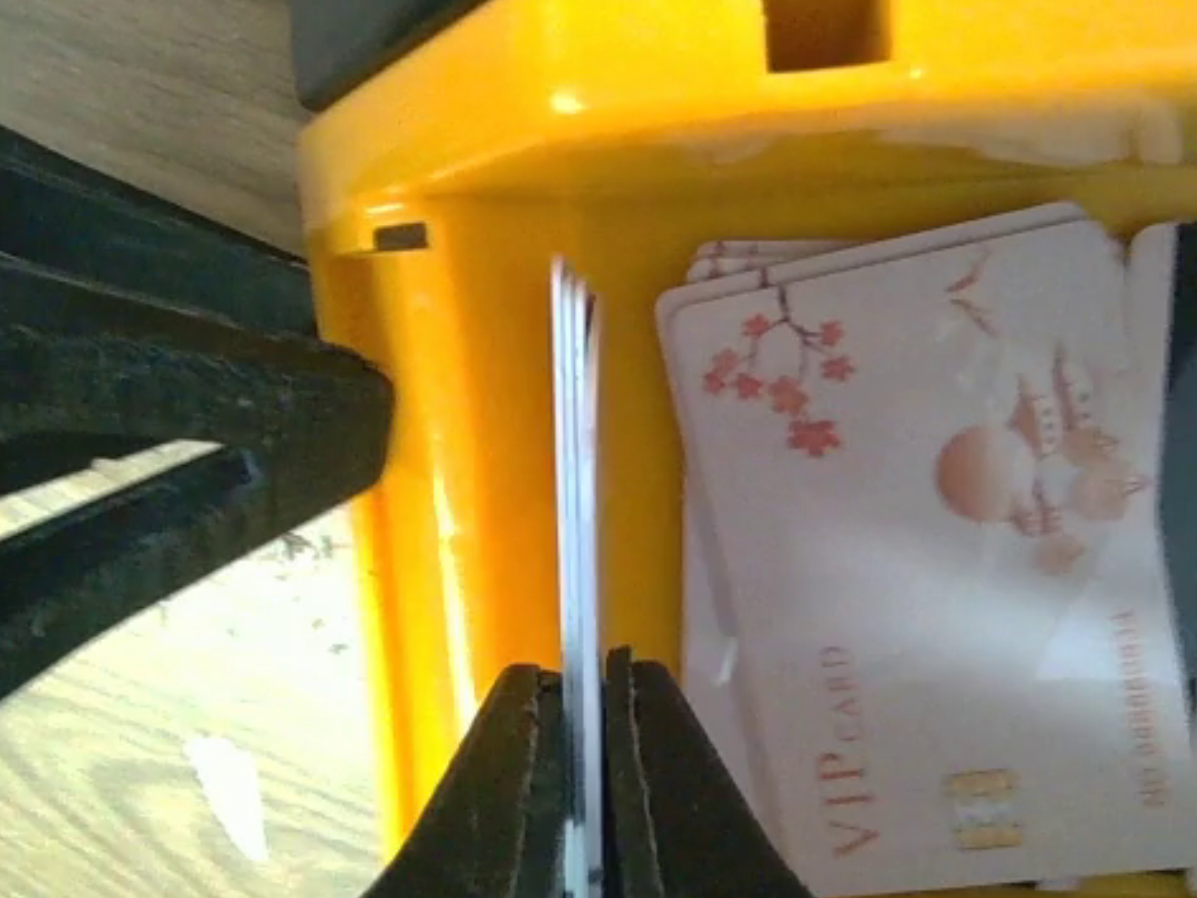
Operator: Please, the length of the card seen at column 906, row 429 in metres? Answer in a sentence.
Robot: I'd say 0.09 m.
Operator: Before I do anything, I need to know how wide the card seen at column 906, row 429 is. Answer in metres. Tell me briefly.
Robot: Just about 0.05 m.
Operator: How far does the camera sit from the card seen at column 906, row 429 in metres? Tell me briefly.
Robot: Close to 0.13 m.
